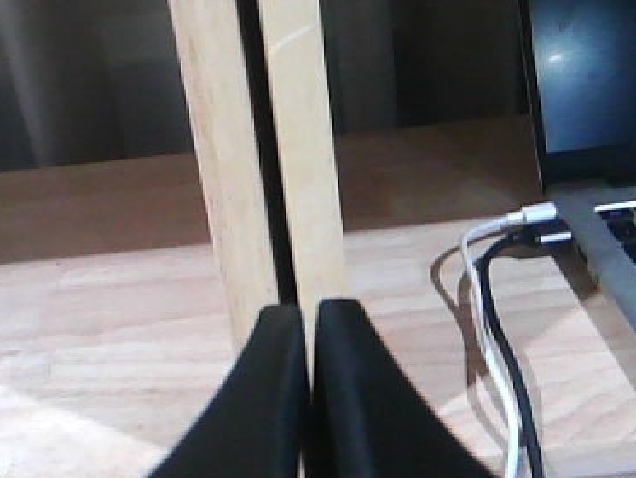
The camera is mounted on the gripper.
Measured from the camera, the farther of the pale upright post seen at (231, 33) and the point at (357, 113) is the point at (357, 113).
From the lens, the point at (277, 229) is about 27.8 cm away.
The point at (99, 134) sits 64.2 cm from the camera.
The camera sees the point at (348, 180) at a depth of 52.6 cm.
The camera is separated from the point at (11, 352) by 40.6 cm.
The distance between the lens and the point at (316, 98) is 25.2 cm.
The estimated distance from the point at (357, 113) to the pale upright post seen at (231, 33) is 39.9 cm.
